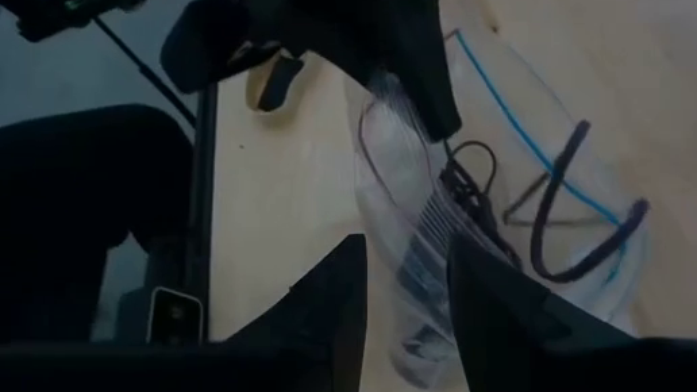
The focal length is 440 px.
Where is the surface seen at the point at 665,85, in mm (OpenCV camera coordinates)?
(197, -68, 263)

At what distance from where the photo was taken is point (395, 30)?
14.5 centimetres

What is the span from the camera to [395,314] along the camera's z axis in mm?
258

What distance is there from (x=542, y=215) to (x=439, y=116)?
131 millimetres

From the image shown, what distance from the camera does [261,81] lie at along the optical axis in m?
0.370

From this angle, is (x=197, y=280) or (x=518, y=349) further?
(x=197, y=280)

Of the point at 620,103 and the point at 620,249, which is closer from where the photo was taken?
the point at 620,249

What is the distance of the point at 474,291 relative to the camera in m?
0.079

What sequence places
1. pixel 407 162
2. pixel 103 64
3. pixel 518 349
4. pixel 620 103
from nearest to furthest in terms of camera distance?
1. pixel 518 349
2. pixel 407 162
3. pixel 620 103
4. pixel 103 64

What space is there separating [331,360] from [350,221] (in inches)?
9.24

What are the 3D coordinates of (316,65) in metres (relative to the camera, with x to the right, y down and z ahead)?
(-0.027, -0.111, 0.373)

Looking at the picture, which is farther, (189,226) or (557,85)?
(189,226)

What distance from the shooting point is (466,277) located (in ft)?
0.272

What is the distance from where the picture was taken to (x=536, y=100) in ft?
0.946

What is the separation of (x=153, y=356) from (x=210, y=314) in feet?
0.930

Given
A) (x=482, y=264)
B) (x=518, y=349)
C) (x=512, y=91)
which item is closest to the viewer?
(x=518, y=349)

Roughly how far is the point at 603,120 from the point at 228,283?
0.267 metres

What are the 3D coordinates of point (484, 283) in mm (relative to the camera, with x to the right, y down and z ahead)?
(24, 15, 76)

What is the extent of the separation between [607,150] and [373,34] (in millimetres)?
184

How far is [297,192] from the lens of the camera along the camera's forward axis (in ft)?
1.054

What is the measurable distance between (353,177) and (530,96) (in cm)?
13.3

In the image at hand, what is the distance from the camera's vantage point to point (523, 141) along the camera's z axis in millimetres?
278

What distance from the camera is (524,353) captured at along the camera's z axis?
6.1cm
